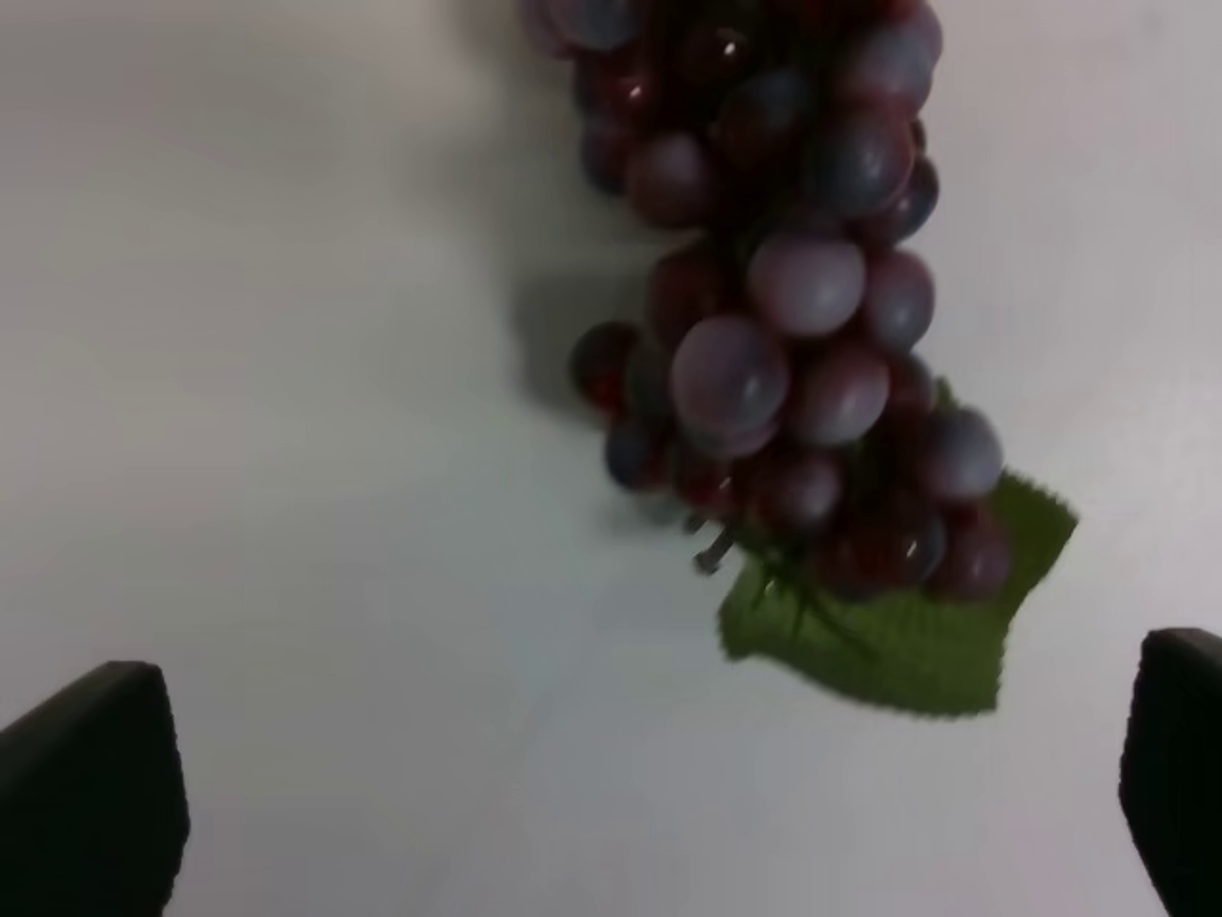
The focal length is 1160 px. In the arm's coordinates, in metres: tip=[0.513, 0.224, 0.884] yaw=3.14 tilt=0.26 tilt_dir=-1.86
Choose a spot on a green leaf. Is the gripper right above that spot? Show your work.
Green leaf: at (917, 633)
Where the gripper would land: (583, 484)
Error right in the image ~ 0.060 m
Error up in the image ~ -0.023 m
Image right, in the arm's axes = (cos(yaw), sin(yaw)) = (cos(3.14), sin(3.14)) = (-1.000, 0.002)
Image up, in the arm's axes = (-sin(yaw), cos(yaw)) = (-0.002, -1.000)
Move = error right * image right + error up * image up = 0.060 * (-1.000, 0.002) + (-0.023) * (-0.002, -1.000) = (-0.060, 0.023) m
Target = tip + move = (0.513, 0.224) + (-0.060, 0.023) = (0.453, 0.247) m
Distance to move = sqrt((-0.060)**2 + 0.023**2) = 0.064 m
Lined up (within 0.02 m)? 0.064 >= 0.02, so no
